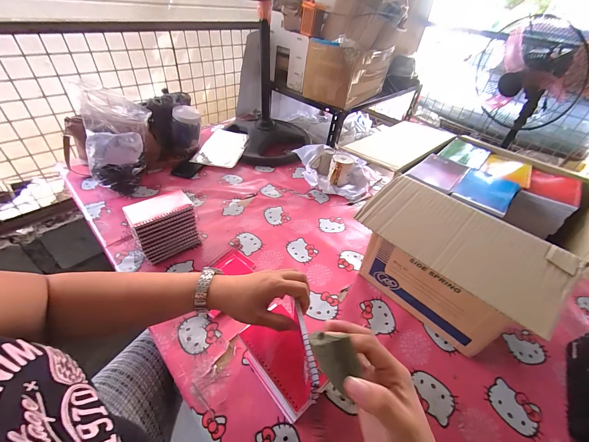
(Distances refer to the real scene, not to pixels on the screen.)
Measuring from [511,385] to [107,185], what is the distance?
1.09 m

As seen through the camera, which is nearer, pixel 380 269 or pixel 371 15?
pixel 380 269

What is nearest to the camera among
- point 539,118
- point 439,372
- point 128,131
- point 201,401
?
point 201,401

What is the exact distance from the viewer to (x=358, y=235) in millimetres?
781

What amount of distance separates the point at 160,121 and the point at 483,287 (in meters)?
1.02

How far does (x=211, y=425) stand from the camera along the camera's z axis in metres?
0.41

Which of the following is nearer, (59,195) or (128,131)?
(128,131)

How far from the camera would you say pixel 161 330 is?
0.52 m

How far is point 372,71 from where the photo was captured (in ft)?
3.64

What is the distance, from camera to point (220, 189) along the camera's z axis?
0.87m

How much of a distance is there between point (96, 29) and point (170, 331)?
0.92 meters

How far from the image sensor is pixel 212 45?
107.0cm

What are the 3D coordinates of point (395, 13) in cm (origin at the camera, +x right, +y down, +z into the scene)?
(40.3, -82.8, 103.3)

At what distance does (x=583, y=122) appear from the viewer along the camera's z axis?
116.4 centimetres

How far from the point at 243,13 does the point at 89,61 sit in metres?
1.89

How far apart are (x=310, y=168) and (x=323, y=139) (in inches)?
13.20

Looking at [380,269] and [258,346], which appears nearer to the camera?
[258,346]

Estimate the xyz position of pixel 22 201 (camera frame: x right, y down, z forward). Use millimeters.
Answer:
(-925, -66, 887)

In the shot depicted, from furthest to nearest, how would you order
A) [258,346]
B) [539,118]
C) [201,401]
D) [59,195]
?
[539,118] → [59,195] → [201,401] → [258,346]

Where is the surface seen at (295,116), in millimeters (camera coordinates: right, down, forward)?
(9, -624, 1554)

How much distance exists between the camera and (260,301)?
13.18 inches

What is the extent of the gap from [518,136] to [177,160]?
63.07 inches

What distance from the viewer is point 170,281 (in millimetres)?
349
